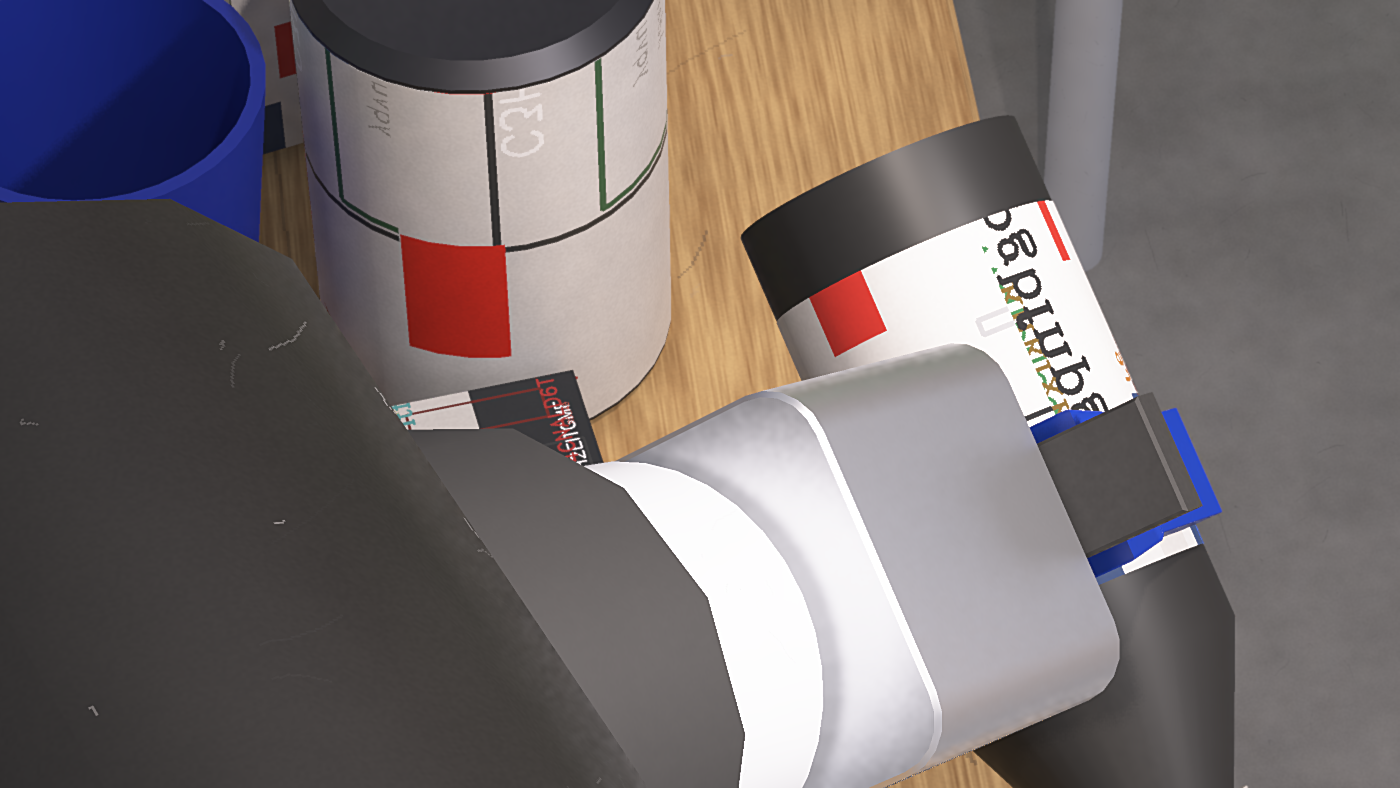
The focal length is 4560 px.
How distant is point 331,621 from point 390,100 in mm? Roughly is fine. approximately 393 mm
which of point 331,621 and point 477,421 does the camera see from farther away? point 477,421
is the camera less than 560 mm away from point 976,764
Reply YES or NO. NO
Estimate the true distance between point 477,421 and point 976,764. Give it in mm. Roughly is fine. approximately 122 mm
